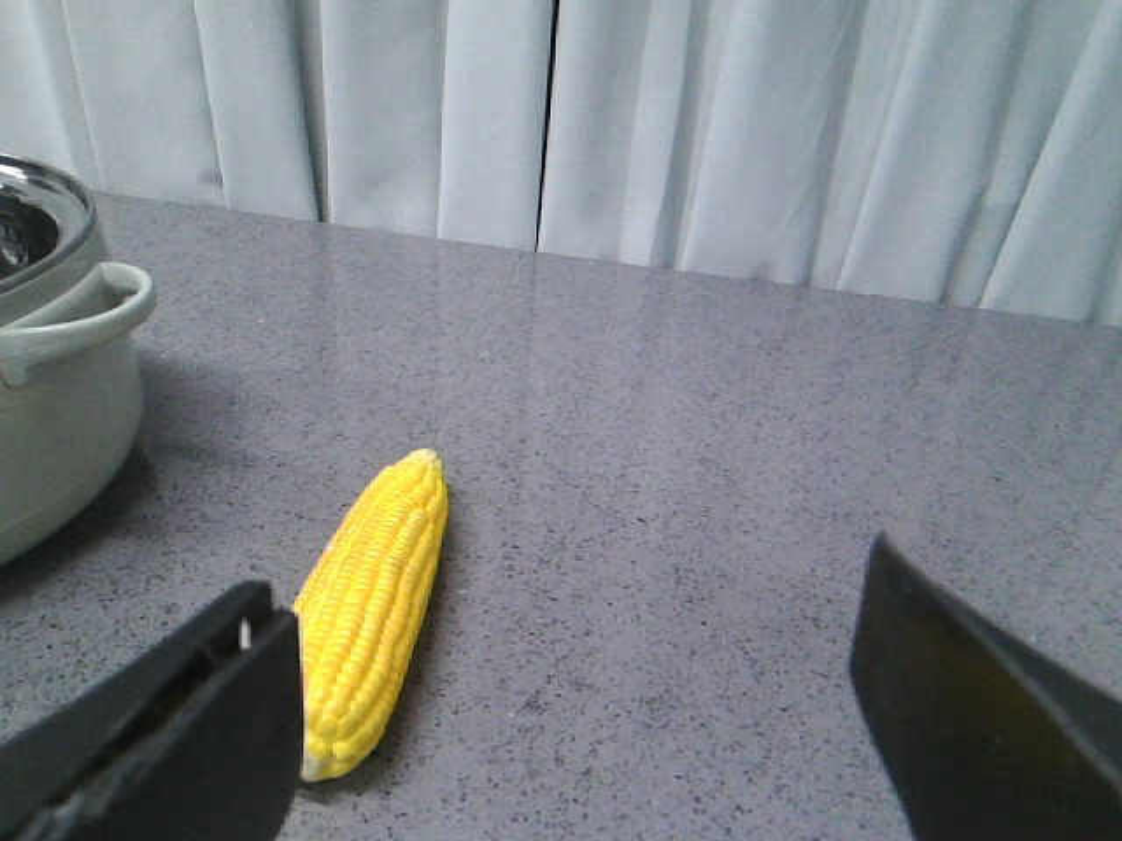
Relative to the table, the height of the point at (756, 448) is 0.0 centimeters.
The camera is 28.9 centimeters above the table.
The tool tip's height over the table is 20.1 centimeters.
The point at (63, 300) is 12.1 centimeters above the table.
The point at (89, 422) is 6.1 centimeters above the table.
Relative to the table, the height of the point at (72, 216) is 13.7 centimeters.
